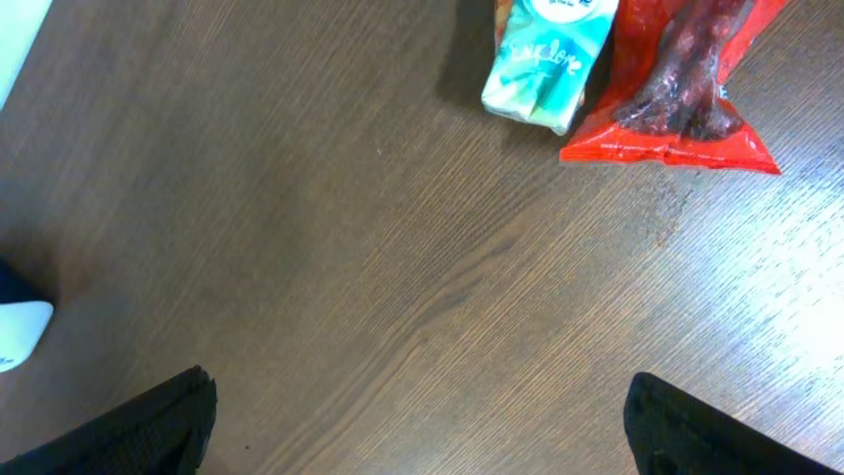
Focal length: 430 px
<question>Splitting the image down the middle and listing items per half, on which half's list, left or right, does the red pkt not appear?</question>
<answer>Left</answer>
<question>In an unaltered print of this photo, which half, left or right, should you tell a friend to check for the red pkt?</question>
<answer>Right</answer>
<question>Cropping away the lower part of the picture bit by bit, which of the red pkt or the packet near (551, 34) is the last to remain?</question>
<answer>The packet</answer>
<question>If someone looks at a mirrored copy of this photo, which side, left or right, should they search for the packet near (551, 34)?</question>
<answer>Left</answer>
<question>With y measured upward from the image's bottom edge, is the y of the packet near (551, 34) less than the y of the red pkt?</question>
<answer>No</answer>
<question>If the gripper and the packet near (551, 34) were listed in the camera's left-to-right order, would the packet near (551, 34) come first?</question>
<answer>No</answer>
